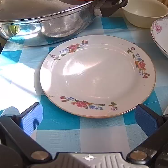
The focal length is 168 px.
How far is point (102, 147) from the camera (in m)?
0.177
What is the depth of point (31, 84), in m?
0.249
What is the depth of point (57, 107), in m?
0.218
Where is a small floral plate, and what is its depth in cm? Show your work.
Pixel: (97, 75)
Edge pixels: (39, 76), (155, 76)
Apparent span = 155 − 39 = 116 px
Actual span ≈ 17.1 cm
Depth = focal length × actual span / apparent span = 168 × 17.1 / 116 = 24.8 cm
